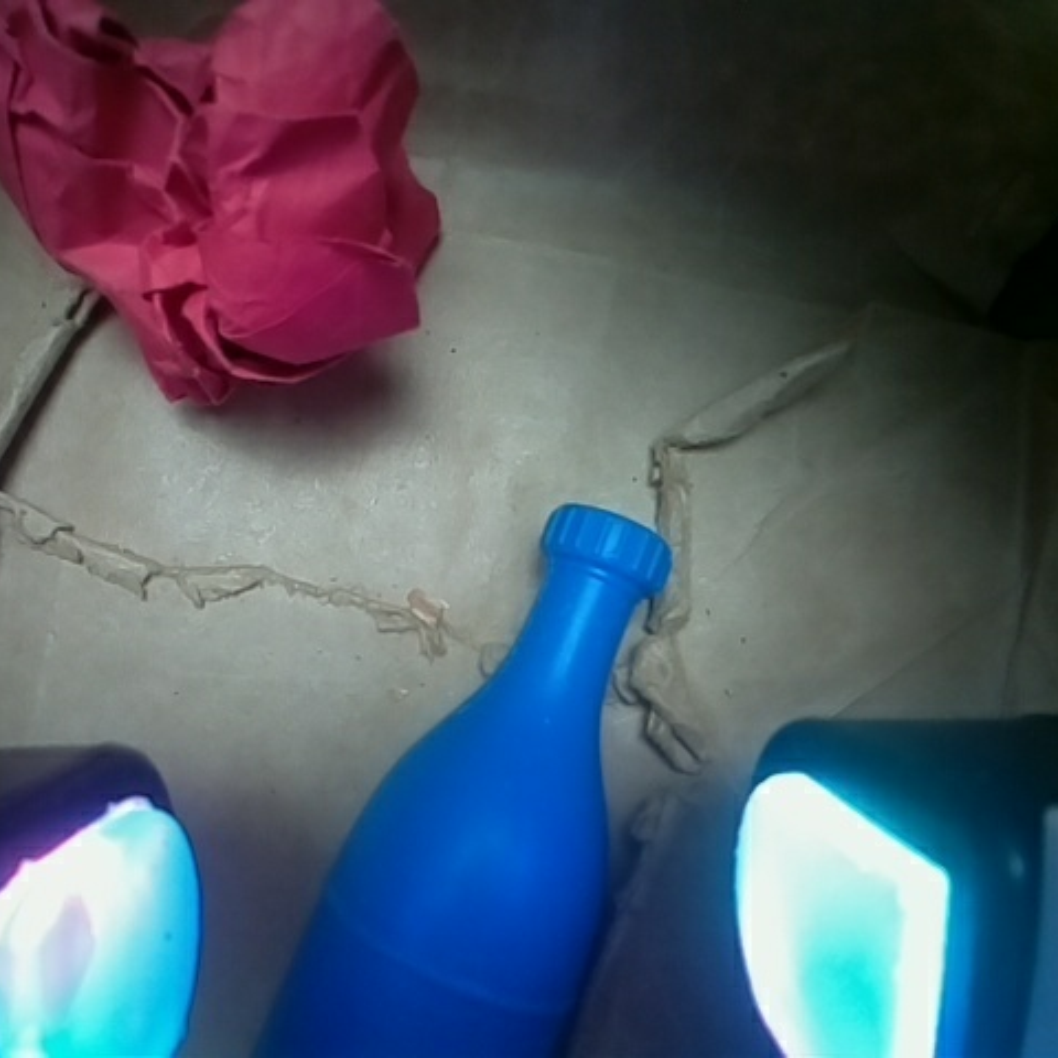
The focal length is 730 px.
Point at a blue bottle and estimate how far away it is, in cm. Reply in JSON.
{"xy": [457, 924], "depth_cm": 7.8}
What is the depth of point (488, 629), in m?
0.107
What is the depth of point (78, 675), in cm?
10.5
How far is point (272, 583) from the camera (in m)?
0.108
